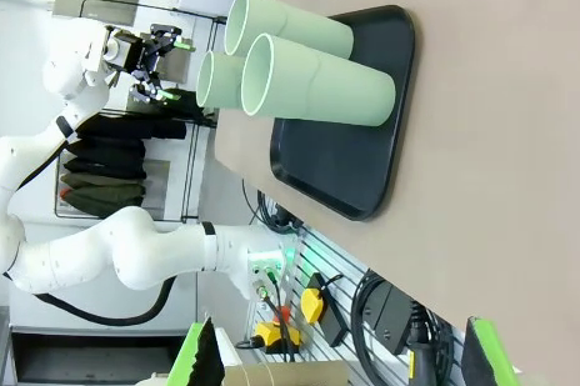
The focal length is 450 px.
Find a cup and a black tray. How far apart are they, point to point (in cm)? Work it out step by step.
Cup: pixel (293, 79), depth ≈ 43.2 cm
Black tray: pixel (340, 165), depth ≈ 60.5 cm
Difference in the image plane ≈ 8.6 cm
Depth difference = 60.5 - 43.2 = 17.3 cm
Total distance = √(difference in the image plane² + depth difference²) = √(8.6² + 17.3²) = 19.3 cm
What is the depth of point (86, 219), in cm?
400.7
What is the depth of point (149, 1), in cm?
368.7
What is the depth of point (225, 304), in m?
3.910
